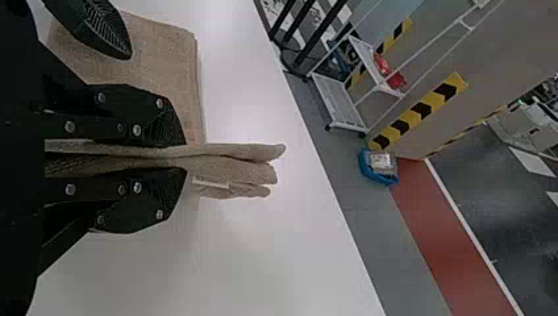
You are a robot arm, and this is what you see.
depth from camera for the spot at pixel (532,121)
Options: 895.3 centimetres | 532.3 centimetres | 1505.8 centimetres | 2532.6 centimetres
532.3 centimetres
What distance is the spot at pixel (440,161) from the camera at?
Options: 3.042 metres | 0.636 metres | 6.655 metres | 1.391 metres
3.042 metres
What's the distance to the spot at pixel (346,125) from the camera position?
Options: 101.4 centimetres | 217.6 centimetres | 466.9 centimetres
217.6 centimetres
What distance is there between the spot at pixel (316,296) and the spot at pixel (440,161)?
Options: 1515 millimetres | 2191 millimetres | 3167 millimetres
3167 millimetres
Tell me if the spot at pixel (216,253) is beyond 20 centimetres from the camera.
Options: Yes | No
Yes
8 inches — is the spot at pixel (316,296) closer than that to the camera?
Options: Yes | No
No
